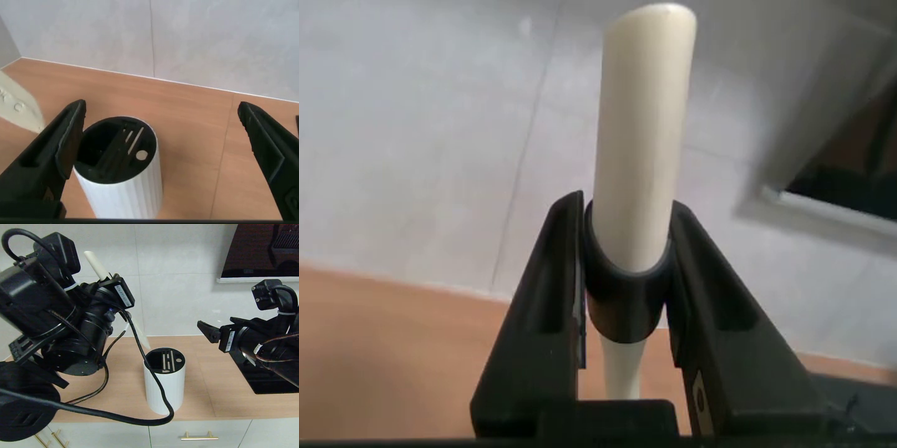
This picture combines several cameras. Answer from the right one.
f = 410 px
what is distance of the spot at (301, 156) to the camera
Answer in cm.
68.0
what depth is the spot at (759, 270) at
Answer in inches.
35.5
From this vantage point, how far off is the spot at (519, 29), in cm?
62.5
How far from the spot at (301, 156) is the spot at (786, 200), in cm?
82.3
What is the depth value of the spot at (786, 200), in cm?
68.0
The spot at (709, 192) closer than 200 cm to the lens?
Yes.
